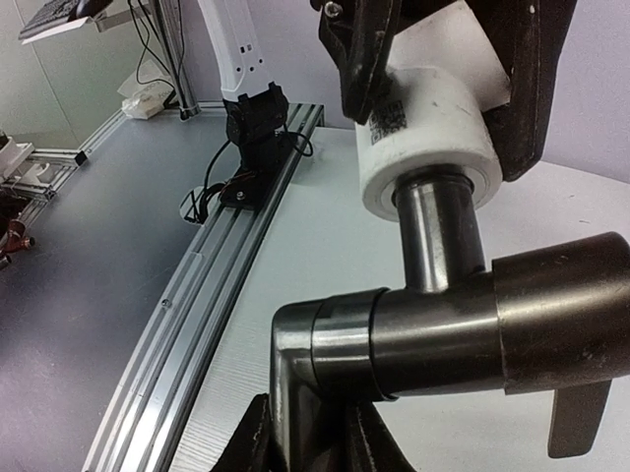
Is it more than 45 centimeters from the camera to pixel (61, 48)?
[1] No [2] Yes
[2]
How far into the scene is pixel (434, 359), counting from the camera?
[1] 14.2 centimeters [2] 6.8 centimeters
[2]
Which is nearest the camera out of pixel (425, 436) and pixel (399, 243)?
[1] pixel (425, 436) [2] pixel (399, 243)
[1]
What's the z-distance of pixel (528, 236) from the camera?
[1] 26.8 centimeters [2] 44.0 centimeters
[2]
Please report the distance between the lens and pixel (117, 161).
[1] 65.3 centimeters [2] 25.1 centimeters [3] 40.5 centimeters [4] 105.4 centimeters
[1]
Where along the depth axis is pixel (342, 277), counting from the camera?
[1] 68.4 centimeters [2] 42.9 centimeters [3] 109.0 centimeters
[2]
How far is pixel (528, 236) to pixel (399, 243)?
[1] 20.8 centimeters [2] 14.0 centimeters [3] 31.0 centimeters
[1]
